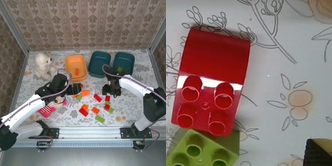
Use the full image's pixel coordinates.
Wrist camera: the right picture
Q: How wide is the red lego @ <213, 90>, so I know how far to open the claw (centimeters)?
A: 3.0 centimeters
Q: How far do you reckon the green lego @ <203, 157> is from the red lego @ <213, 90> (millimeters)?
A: 43 millimeters
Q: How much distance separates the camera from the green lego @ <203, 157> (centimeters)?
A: 15.0 centimeters
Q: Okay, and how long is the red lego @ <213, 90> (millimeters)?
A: 50 millimeters
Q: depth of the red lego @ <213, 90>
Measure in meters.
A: 0.133 meters
